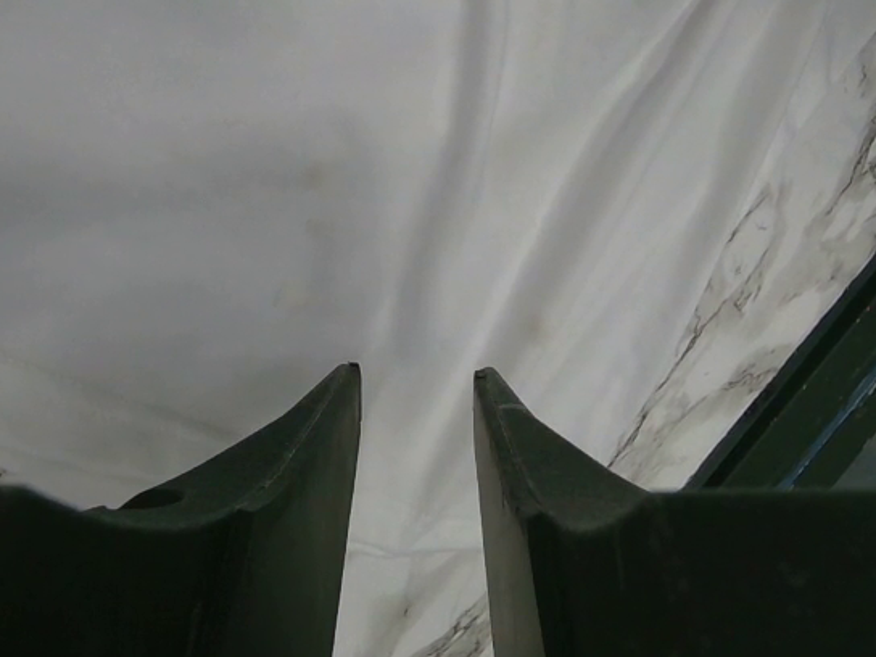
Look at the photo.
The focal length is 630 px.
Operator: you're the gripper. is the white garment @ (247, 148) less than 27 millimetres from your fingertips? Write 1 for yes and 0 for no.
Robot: 0
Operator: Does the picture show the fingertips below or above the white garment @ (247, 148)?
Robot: below
